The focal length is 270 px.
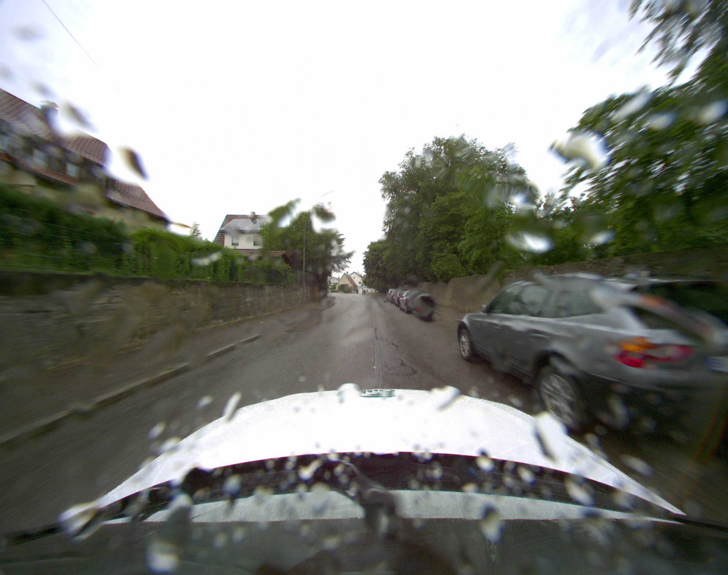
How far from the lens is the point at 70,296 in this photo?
17.2ft

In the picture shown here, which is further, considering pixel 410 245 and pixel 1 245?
pixel 410 245

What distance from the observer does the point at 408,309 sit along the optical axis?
1634cm

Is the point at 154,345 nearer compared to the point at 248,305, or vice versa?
the point at 154,345

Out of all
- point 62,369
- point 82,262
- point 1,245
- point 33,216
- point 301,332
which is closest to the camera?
point 1,245

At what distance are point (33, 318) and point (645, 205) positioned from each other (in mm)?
11263

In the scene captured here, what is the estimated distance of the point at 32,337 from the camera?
15.2 feet

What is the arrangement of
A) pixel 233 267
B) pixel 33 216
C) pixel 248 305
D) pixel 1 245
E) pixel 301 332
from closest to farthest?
1. pixel 1 245
2. pixel 33 216
3. pixel 301 332
4. pixel 233 267
5. pixel 248 305

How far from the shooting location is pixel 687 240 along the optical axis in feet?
89.4

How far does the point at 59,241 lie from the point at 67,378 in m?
3.27

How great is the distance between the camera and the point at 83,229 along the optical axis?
6472 millimetres

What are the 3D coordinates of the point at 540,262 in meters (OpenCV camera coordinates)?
(7.65, -1.04, 12.17)

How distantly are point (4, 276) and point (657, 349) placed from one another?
8.47 meters

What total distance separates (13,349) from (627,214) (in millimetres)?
11891

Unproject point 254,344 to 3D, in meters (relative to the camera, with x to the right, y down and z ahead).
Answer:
(-3.40, 1.71, 8.11)

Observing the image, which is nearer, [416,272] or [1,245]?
[1,245]

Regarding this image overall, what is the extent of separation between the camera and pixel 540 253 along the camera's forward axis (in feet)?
38.8

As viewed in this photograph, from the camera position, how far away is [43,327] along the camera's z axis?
4817mm

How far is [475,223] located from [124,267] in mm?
14855

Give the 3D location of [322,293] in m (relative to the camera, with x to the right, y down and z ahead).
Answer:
(-6.30, 1.04, 36.61)

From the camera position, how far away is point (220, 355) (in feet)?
21.2

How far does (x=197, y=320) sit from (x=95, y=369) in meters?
4.02

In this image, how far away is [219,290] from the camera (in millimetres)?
10500
